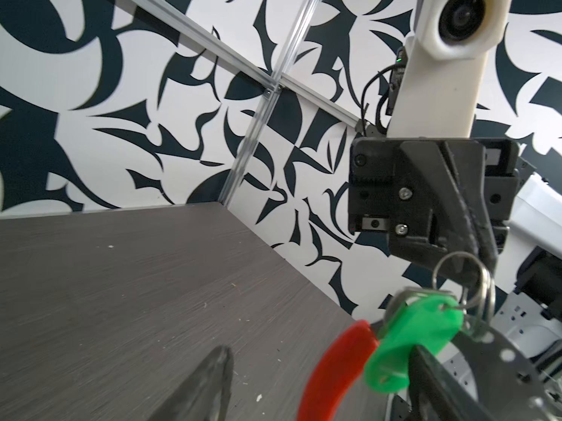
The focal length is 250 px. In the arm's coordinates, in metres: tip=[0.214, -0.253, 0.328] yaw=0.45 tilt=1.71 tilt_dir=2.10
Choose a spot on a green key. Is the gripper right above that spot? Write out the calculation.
Green key: pixel (423, 320)
Where the gripper would land: (315, 362)
Gap right in the picture ≈ 0.021 m
Gap up in the picture ≈ -0.005 m (measured parallel to the ground, though from here the point appears above the landing spot)
Picture right, in the arm's axes = (cos(yaw), sin(yaw)) = (cos(0.45), sin(0.45)) = (0.900, 0.435)
Picture up, in the arm's axes = (-sin(yaw), cos(yaw)) = (-0.435, 0.900)
Move = gap right × picture right + gap up × picture up = 0.021 × (0.900, 0.435) + (-0.005) × (-0.435, 0.900) = (0.021, 0.005) m
Target = tip + move = (0.214, -0.253) + (0.021, 0.005) = (0.235, -0.248) m
Distance to move = √(0.021² + 0.005²) = 0.022 m
Lined up (within 0.02 m)? 0.022 ≥ 0.02, so no
